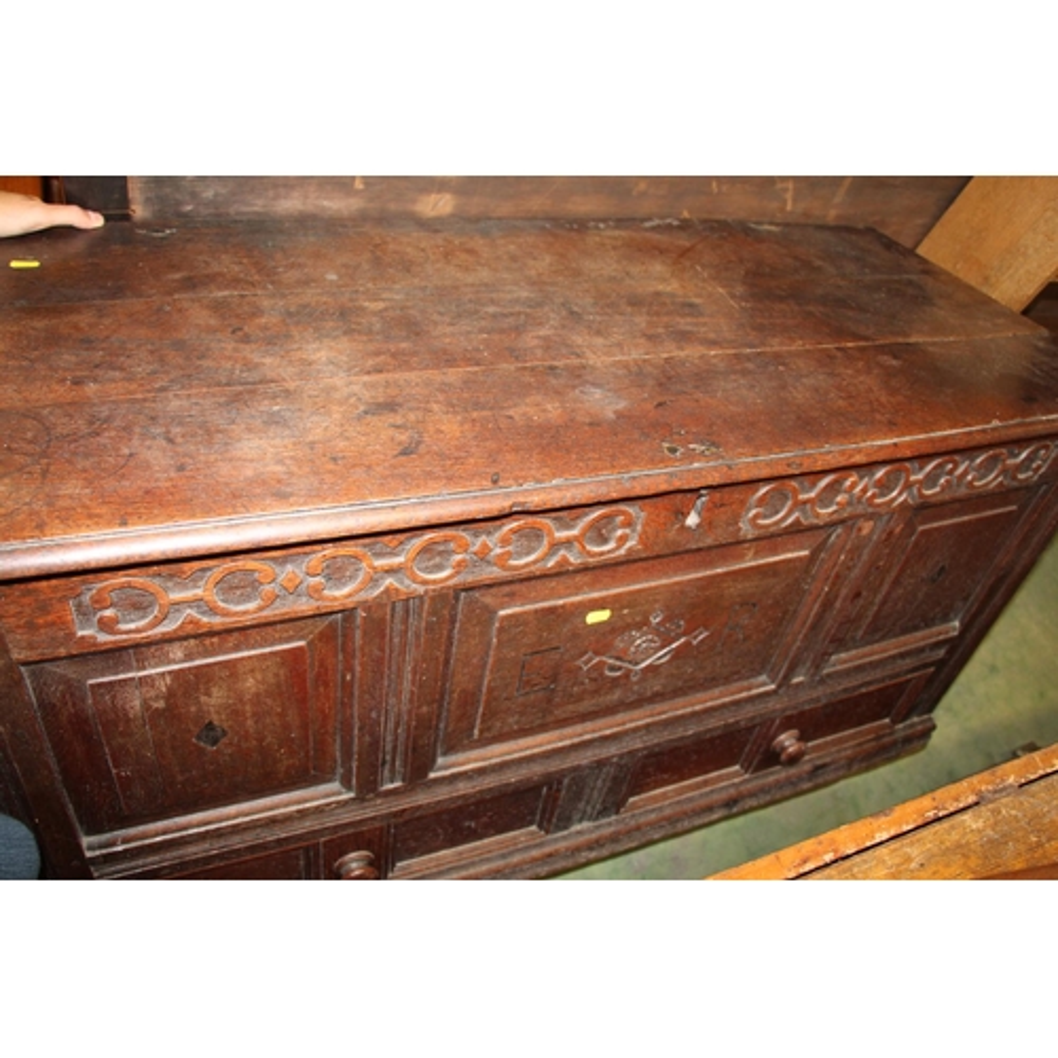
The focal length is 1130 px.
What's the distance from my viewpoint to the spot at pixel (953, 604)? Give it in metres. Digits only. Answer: 1.48
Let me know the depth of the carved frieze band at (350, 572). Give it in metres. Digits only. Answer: 1.01
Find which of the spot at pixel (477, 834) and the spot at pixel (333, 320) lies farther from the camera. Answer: spot at pixel (477, 834)
